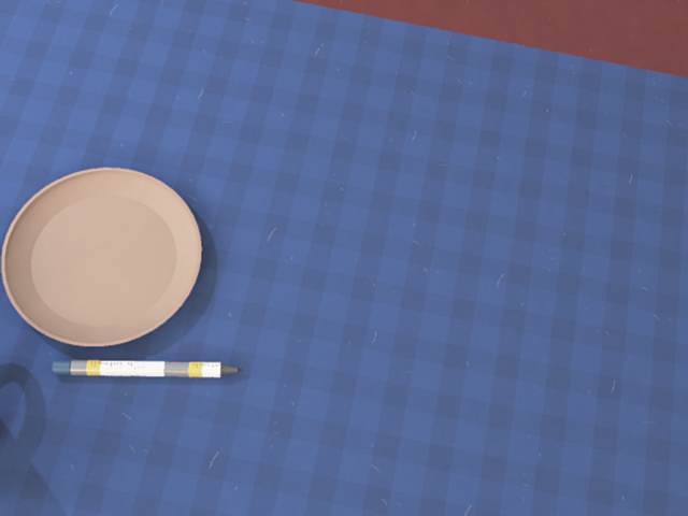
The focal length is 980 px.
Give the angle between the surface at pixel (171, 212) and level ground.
about 25 degrees
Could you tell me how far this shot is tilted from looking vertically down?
about 25 degrees
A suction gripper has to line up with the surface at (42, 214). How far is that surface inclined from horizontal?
about 24 degrees
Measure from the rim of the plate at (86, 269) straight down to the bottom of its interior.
about 0.9 centimeters
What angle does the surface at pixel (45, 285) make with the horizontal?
about 0 degrees
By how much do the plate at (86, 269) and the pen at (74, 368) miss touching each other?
about 1.0 centimeters
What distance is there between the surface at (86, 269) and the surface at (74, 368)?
about 7.3 centimeters
